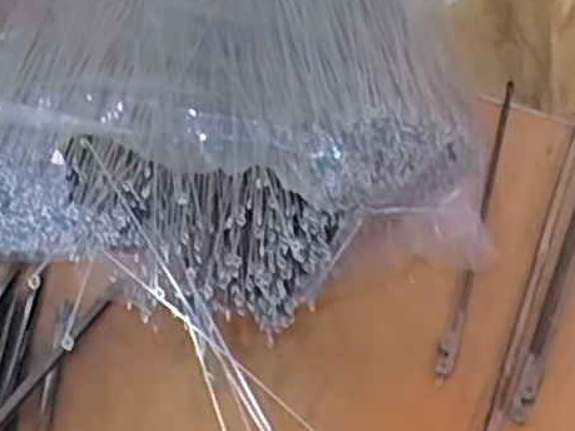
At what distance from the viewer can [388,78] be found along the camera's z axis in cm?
30.3

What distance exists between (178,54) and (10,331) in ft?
0.423

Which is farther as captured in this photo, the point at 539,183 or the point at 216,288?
the point at 539,183

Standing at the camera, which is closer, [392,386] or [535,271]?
[392,386]

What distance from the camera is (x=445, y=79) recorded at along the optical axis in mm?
317

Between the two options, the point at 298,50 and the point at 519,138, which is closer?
the point at 298,50

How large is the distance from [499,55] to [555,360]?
0.684 feet

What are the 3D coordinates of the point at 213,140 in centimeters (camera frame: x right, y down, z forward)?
(-2.8, -2.8, 29.8)

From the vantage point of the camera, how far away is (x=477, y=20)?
18.07 inches

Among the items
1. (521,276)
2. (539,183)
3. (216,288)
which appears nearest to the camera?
(216,288)

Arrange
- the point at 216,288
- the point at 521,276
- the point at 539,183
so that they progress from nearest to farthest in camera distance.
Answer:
the point at 216,288 < the point at 521,276 < the point at 539,183

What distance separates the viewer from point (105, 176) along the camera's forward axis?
29.0 cm

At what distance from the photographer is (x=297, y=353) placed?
297 millimetres

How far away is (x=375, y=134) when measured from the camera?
28.8 cm

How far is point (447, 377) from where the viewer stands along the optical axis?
291mm

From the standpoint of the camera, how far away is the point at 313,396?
0.287 m

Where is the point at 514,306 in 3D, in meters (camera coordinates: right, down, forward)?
(0.087, 0.035, 0.308)

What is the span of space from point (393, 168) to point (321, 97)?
4.0cm

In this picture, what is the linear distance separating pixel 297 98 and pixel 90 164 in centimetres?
8.2

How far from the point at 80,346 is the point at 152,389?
0.105 feet

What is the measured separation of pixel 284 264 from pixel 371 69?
84 millimetres

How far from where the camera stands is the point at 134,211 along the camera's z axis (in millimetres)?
287

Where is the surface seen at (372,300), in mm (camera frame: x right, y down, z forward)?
(33, 33, 314)
